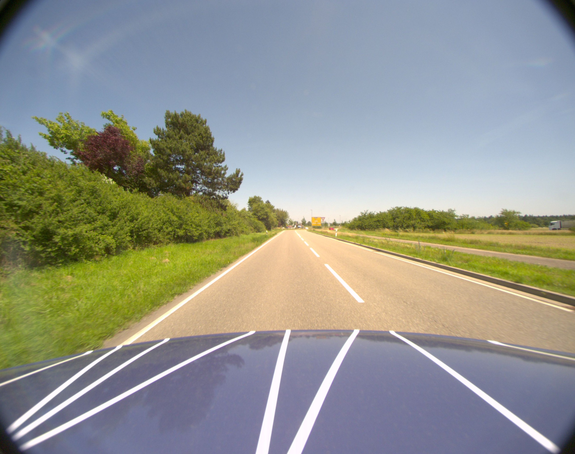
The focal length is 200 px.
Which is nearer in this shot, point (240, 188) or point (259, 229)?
point (240, 188)

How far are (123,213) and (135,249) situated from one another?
1.79 m

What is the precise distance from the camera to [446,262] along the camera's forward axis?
8.41 metres

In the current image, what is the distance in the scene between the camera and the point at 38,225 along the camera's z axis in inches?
218

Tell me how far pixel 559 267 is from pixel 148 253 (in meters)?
17.2

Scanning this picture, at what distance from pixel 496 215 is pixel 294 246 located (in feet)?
273

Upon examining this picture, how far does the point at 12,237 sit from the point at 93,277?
2.29 m

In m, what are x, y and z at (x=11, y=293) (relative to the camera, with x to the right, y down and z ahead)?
(-6.28, 1.46, 4.58)

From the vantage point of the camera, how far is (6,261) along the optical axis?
554 cm

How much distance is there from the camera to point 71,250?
21.6 feet

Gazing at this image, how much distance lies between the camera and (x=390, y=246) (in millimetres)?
14800

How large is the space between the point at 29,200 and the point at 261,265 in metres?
7.58

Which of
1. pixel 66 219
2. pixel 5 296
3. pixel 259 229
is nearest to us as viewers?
pixel 5 296

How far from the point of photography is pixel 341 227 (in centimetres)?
7001

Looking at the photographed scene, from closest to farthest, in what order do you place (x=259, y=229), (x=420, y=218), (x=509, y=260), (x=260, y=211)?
(x=509, y=260) → (x=259, y=229) → (x=260, y=211) → (x=420, y=218)

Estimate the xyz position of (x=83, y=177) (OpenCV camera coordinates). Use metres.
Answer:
(-9.62, -2.43, 9.47)

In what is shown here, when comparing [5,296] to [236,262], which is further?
[236,262]

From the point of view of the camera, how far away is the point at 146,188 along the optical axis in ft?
66.1

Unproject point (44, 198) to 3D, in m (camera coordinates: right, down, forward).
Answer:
(-8.17, -1.04, 6.76)

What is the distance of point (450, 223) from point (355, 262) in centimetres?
6567

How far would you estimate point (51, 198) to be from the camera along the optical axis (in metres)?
6.58

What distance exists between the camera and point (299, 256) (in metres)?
10.8

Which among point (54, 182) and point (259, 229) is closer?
point (54, 182)
